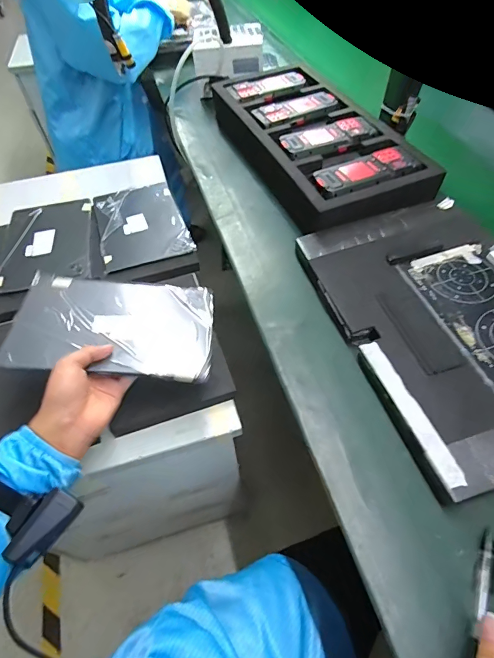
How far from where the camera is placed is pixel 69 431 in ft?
1.377

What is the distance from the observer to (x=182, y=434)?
54.7 cm

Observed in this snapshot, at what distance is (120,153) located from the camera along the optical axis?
1153 mm

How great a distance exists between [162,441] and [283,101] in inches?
25.77

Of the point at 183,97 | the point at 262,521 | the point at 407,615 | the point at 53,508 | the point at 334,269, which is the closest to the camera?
the point at 407,615

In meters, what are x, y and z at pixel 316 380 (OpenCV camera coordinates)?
(0.085, 0.064, 0.470)

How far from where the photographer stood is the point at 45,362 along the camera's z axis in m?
0.449

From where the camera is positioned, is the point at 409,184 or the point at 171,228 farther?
the point at 171,228

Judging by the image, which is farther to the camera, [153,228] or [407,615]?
[153,228]

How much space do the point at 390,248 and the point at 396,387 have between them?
21.3cm

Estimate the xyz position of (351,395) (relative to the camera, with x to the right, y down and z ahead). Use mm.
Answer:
(124, 79, 454)

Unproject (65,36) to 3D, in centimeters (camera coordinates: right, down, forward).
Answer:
(-43.0, -69.5, 90.4)

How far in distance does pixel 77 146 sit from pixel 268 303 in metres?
1.005

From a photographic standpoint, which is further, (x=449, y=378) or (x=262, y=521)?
(x=262, y=521)

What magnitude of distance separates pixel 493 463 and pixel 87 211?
0.810 metres

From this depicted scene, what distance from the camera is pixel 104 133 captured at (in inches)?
43.29

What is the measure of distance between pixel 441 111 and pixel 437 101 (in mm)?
30

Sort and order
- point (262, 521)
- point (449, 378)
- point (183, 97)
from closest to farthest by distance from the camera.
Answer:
point (449, 378) → point (183, 97) → point (262, 521)

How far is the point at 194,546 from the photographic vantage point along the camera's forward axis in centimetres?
94.6

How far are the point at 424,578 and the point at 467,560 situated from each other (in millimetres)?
43

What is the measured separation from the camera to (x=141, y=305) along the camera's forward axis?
0.562 meters

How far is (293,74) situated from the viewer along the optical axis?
0.793 metres

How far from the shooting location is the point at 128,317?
1.791 feet
